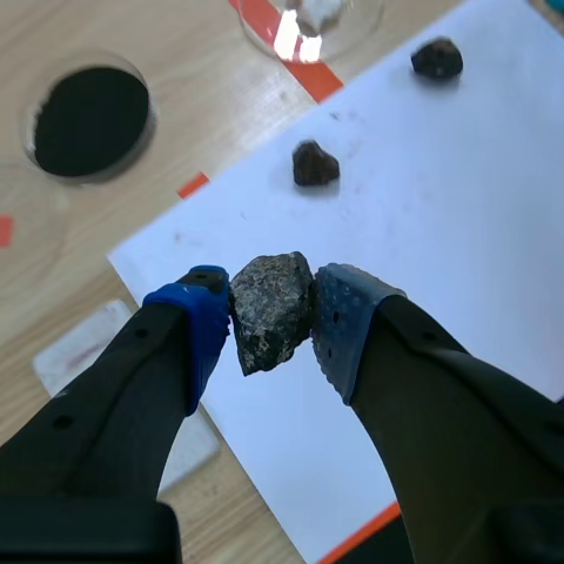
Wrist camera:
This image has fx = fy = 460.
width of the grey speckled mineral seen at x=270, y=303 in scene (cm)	2.5
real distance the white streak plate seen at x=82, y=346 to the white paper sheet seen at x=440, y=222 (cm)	21.1
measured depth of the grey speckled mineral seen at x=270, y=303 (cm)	13.6
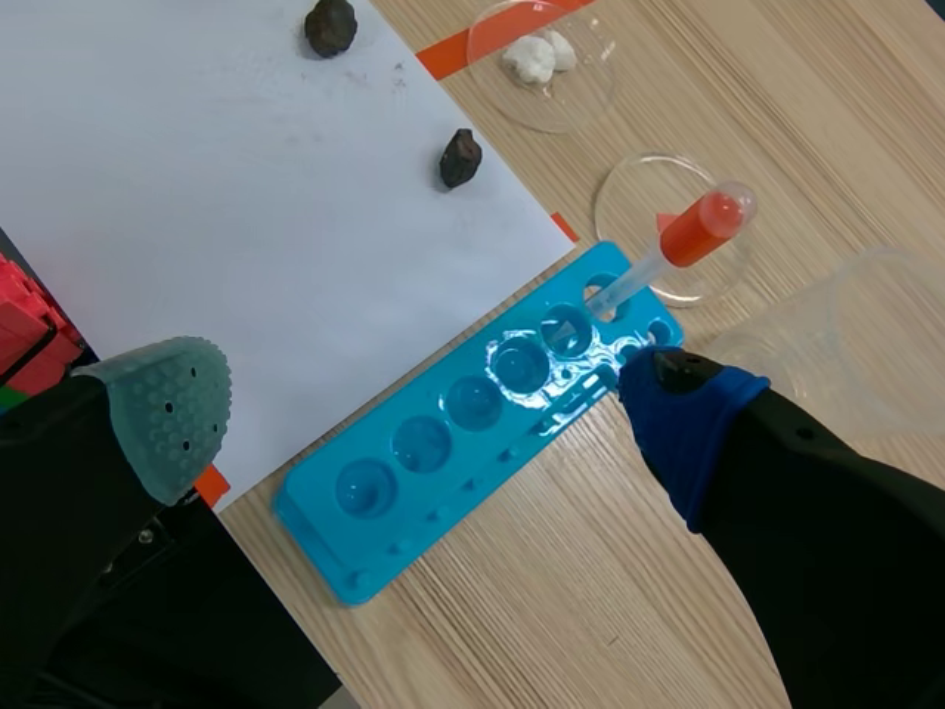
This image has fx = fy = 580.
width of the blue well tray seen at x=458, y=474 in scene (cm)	4.8
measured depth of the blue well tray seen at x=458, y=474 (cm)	18.9
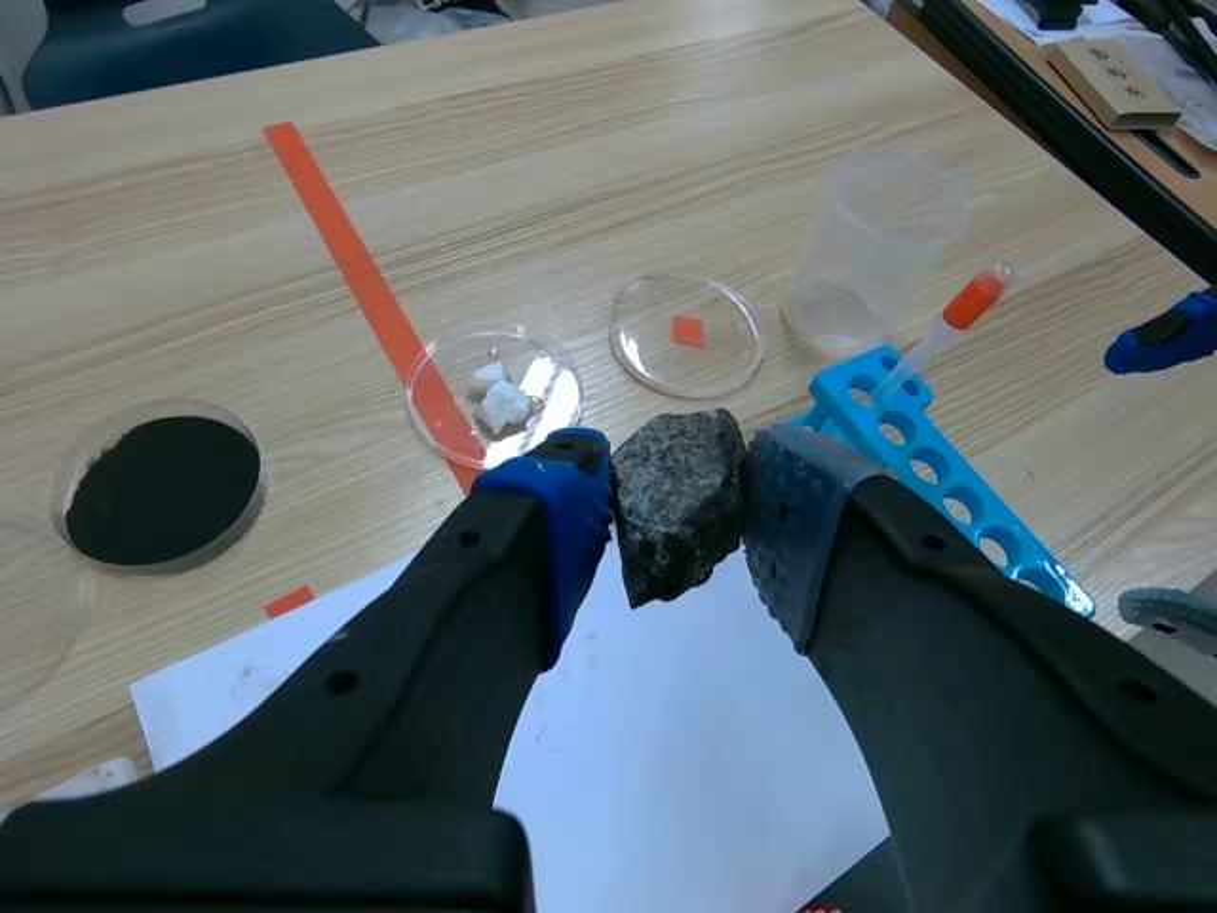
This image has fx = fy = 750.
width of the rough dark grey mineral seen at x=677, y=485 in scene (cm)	2.6
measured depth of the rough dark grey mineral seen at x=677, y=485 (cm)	14.1
